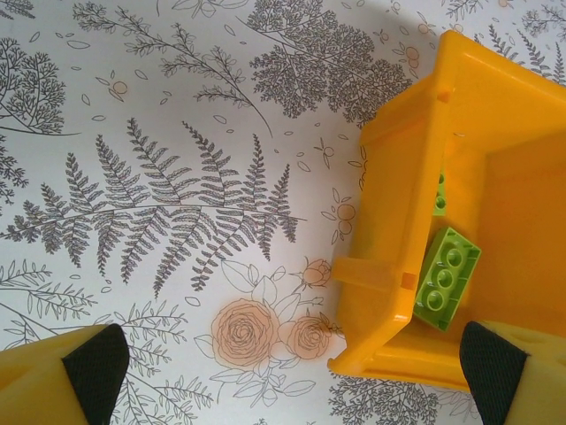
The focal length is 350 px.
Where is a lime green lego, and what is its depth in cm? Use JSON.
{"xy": [451, 260], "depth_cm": 23.8}
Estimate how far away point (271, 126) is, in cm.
22.1
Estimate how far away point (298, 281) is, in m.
0.216
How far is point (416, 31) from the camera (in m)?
0.259
